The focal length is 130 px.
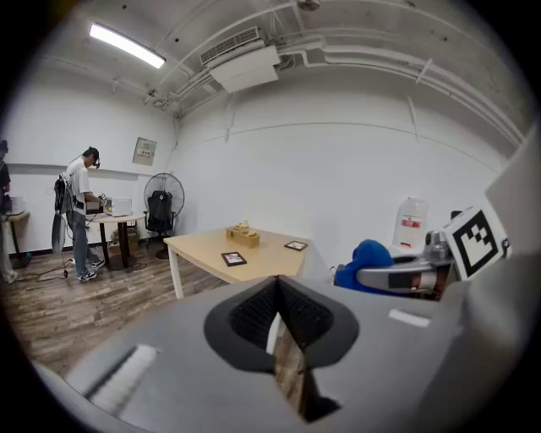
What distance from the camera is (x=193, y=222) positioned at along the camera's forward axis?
225.9 centimetres

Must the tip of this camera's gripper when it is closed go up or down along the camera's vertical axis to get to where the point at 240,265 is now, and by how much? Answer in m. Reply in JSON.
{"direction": "down", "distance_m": 0.214}

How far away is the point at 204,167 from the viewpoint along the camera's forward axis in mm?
2107

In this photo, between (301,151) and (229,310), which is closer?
(229,310)

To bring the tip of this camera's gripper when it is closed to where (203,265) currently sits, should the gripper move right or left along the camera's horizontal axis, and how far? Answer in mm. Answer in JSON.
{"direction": "left", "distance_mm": 387}

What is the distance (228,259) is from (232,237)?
0.372 m

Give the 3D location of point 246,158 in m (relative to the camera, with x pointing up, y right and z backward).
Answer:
(0.830, -0.367, -1.718)

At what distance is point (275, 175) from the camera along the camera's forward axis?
5.041 ft

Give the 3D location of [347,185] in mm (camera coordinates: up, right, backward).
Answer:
(323, 797, -1206)

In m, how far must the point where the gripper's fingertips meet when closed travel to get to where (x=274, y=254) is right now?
0.779

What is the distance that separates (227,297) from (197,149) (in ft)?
9.750

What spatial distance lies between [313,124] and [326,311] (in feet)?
5.878

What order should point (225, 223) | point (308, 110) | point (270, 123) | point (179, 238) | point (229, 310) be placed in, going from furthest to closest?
point (225, 223) → point (270, 123) → point (308, 110) → point (179, 238) → point (229, 310)

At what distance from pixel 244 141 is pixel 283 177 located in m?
0.881

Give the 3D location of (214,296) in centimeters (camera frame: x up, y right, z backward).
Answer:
(-4.9, -3.5, -6.6)

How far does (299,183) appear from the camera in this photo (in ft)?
4.653

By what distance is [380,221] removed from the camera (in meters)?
1.075

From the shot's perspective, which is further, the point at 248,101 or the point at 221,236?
the point at 248,101

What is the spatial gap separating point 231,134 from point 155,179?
1556 millimetres

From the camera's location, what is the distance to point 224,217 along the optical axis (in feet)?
6.239

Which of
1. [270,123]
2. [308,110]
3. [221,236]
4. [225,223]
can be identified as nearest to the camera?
[221,236]

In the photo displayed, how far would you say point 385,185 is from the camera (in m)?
1.042

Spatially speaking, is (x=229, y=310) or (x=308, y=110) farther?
(x=308, y=110)

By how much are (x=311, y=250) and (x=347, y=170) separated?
0.965 meters

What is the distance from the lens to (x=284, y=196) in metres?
1.497

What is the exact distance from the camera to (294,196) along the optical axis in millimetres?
1446

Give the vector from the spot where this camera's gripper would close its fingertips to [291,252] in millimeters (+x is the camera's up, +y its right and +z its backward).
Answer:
(-222, 138, -832)
